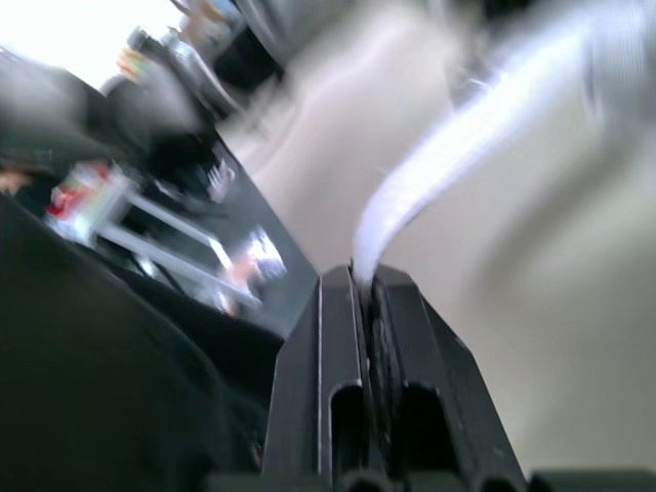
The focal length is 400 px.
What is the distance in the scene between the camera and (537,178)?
0.182m

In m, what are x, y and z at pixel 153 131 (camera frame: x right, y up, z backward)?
(-0.122, 0.081, -0.278)

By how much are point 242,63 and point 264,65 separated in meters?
0.014

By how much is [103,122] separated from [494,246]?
0.845 feet

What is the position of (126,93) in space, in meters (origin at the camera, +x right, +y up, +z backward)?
(-0.139, 0.106, -0.273)

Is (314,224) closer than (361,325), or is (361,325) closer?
(361,325)

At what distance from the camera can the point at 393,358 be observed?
0.217 feet

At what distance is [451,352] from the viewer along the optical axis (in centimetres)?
6.7

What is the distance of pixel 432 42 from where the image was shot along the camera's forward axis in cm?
29.9

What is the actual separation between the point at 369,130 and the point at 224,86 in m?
0.109

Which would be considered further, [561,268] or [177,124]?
[177,124]

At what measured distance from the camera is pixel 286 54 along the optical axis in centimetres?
24.9

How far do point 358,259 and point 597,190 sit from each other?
13.0 cm

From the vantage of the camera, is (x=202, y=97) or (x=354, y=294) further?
(x=202, y=97)

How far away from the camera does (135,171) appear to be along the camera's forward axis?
292 mm

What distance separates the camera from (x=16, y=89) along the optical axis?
24.1cm

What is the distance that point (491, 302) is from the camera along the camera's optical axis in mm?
169

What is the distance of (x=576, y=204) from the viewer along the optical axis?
0.164 metres

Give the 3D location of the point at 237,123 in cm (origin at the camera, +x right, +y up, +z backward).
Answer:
(-6.7, 9.2, -29.4)

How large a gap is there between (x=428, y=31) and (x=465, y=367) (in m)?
0.313

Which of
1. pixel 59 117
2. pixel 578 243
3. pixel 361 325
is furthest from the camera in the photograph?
pixel 59 117

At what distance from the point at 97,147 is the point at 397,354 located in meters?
0.274

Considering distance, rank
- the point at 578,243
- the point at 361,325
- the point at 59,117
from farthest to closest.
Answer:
the point at 59,117 > the point at 578,243 > the point at 361,325
